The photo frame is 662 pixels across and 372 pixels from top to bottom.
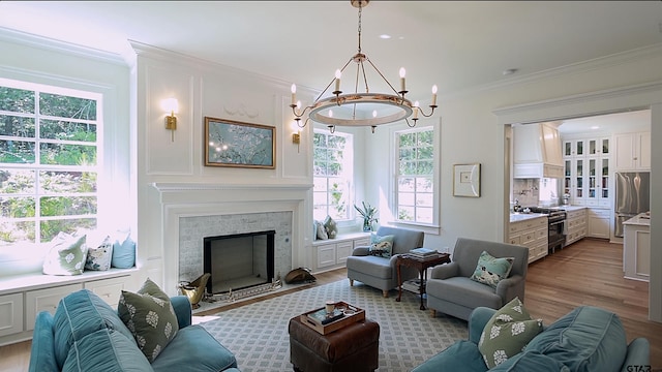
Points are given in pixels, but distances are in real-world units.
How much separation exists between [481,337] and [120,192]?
161 inches

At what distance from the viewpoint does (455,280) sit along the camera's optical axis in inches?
142

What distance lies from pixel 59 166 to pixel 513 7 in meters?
4.90

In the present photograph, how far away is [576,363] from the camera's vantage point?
4.00 ft

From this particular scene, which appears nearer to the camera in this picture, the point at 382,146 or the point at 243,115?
the point at 243,115

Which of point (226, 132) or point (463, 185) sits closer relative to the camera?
point (226, 132)

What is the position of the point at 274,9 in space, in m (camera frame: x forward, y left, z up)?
(2.75, 0.48, 1.50)

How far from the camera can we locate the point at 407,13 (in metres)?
2.78

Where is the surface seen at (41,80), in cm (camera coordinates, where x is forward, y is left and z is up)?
(350, 312, 115)

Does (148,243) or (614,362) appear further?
(148,243)

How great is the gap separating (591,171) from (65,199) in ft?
35.7

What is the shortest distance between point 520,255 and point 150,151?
168 inches

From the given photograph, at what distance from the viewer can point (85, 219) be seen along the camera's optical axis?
12.7 feet

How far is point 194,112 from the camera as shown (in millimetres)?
4035

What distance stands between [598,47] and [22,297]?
6.29m

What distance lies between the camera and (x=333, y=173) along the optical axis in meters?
6.29

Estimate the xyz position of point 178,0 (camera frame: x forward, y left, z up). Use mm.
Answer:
(2611, 1230, 1497)

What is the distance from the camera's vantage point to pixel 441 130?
5.40 metres

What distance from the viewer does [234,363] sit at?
6.63 ft

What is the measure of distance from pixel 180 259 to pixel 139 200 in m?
0.85

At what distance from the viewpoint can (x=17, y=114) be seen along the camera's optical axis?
3.46 m

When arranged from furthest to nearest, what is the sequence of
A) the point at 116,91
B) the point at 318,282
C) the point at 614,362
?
the point at 318,282 → the point at 116,91 → the point at 614,362

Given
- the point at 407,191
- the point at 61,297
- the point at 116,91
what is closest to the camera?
the point at 61,297
